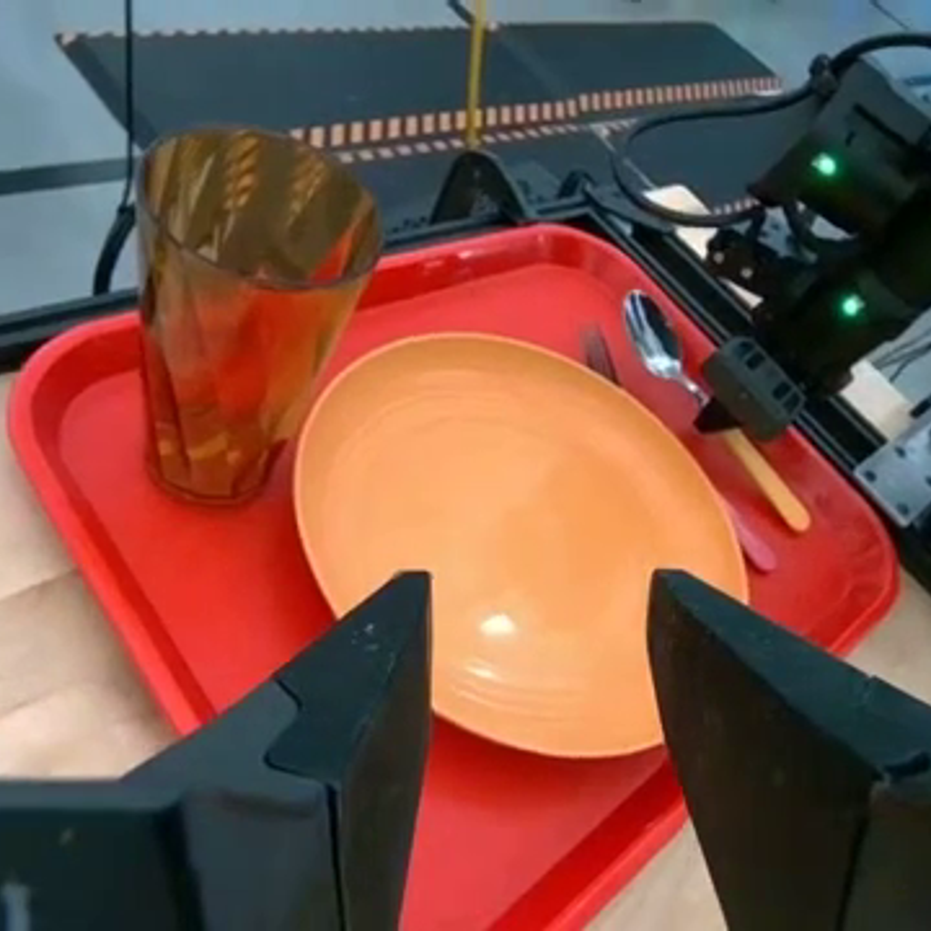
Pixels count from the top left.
<question>When the gripper slides sideways to push the cup, which side of the gripper leads, right or left, from the camera's view?</question>
<answer>left</answer>
<question>When listing objects in order starting from the image's left edge, does the cup come before or after the gripper?</question>
<answer>before</answer>
